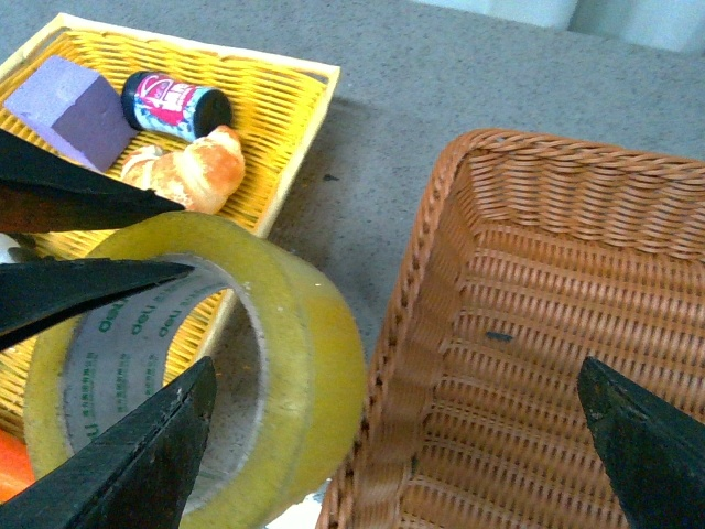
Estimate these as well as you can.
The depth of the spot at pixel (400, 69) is 16 inches.
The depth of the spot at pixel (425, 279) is 10 inches.
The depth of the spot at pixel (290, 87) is 13 inches.
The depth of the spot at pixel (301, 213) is 14 inches.
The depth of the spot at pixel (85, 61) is 16 inches.
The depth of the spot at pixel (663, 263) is 11 inches.
